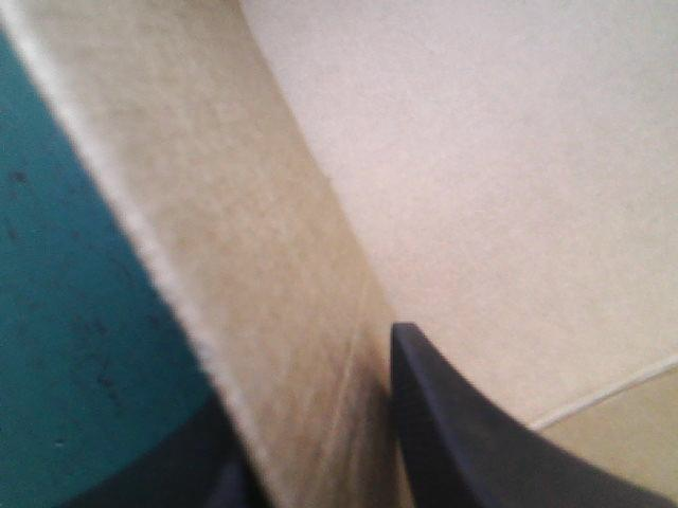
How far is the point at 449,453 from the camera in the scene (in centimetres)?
6.9

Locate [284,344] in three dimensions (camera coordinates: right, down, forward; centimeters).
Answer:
(-0.8, 1.9, 8.6)

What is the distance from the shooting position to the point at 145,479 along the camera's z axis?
6.4cm

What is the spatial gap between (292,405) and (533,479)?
0.035 metres

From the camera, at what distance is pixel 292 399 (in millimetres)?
81

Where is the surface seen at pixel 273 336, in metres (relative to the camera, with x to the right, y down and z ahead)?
(-0.010, 0.017, 0.084)

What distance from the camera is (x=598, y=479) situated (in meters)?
0.061

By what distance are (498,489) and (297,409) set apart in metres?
0.033

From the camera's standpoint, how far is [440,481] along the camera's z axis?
0.075m

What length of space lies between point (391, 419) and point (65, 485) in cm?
13.1

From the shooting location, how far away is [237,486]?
6.3 cm

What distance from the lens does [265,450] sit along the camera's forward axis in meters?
0.073

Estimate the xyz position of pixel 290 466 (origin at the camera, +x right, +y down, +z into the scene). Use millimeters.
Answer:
(-6, 34, 74)

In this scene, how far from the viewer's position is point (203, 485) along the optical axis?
0.062 metres

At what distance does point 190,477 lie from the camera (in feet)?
0.211
